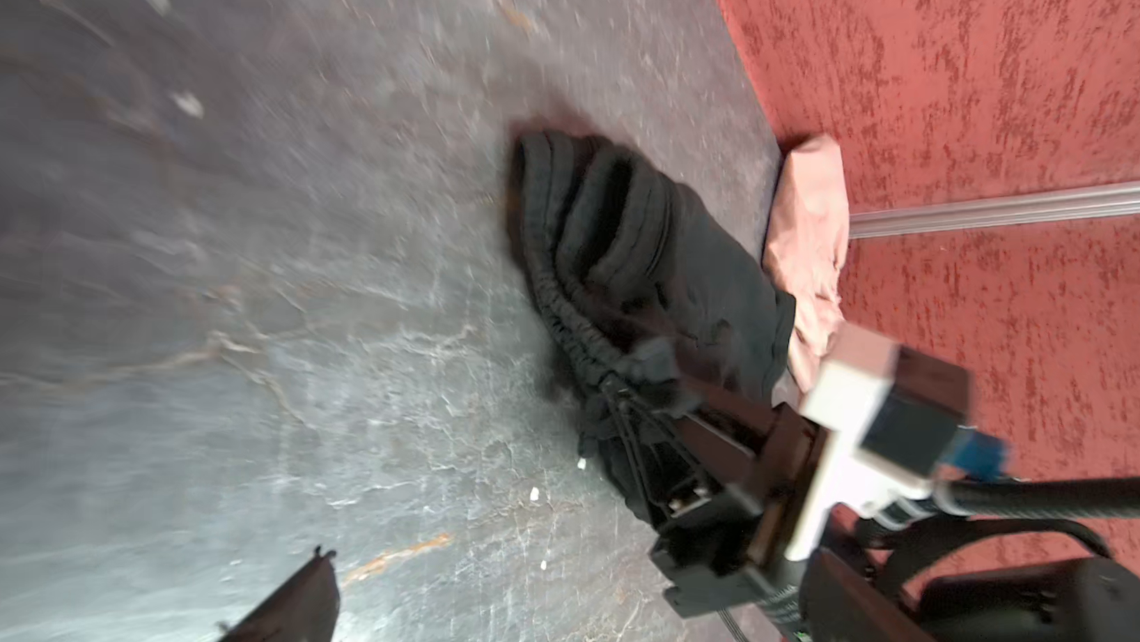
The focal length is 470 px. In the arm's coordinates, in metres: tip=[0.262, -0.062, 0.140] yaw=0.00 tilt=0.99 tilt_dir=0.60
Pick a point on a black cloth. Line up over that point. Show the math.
Black cloth: pixel (656, 298)
Spot straight below the gripper: (285, 465)
Offset right in the picture: about 0.188 m
Offset up in the picture: about 0.064 m
Picture right, in the arm's axes = (cos(yaw), sin(yaw)) = (cos(0.00), sin(0.00)) = (1.000, 0.000)
Picture up, in the arm's axes = (-sin(yaw), cos(yaw)) = (0.000, 1.000)
Move = offset right * picture right + offset up * picture up = 0.188 * (1.000, 0.000) + 0.064 * (0.000, 1.000) = (0.188, 0.064) m
Goal = tip + move = (0.262, -0.062) + (0.188, 0.064) = (0.450, 0.002) m
Distance to move = sqrt(0.188^2 + 0.064^2) = 0.199 m
Lined up before moving (within 0.02 m)? 0.199 >= 0.02, so no
